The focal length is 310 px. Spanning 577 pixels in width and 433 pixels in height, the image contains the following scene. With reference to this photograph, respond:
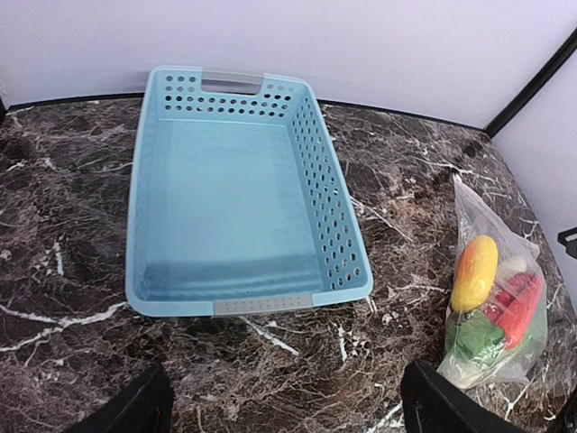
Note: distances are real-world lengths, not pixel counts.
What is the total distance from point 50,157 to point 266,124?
30.7 centimetres

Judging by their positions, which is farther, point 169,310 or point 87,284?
point 87,284

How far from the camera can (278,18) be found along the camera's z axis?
1.254ft

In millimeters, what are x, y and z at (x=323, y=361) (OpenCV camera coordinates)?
(45, 151, 301)

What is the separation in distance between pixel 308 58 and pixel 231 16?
150mm

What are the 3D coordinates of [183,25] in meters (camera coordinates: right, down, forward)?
(-0.134, -0.263, 0.354)

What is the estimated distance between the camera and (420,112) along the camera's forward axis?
2.118ft

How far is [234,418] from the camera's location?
24.8cm

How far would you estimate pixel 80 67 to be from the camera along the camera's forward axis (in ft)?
1.15

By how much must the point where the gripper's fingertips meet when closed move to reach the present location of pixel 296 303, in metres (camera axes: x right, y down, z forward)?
(0.010, 0.014, 0.146)

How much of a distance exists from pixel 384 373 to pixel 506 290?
0.21m

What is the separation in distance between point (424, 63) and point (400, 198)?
11.51 inches

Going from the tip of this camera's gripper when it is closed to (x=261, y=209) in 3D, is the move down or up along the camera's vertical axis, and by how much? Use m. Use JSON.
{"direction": "up", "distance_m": 0.064}

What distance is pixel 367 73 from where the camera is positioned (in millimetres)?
514

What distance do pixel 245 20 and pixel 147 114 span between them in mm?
206

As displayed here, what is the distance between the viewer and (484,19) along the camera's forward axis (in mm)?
426

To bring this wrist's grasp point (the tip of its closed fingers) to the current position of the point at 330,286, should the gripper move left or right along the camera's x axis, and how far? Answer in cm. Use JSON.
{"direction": "right", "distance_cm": 5.1}

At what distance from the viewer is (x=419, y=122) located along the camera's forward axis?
61.2 centimetres

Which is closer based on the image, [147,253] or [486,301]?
[147,253]

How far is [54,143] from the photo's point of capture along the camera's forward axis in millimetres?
327

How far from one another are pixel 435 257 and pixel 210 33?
46.3 cm

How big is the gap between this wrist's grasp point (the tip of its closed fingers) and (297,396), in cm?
22.2

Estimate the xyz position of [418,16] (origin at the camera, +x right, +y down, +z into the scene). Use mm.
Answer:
(236, -344, 416)

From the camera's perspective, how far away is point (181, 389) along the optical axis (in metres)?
0.25

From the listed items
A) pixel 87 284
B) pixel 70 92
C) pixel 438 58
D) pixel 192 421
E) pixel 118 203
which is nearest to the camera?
pixel 192 421

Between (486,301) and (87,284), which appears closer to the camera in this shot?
(87,284)

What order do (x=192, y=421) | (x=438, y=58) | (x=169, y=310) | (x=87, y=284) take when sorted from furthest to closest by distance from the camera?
(x=438, y=58) > (x=87, y=284) > (x=192, y=421) > (x=169, y=310)
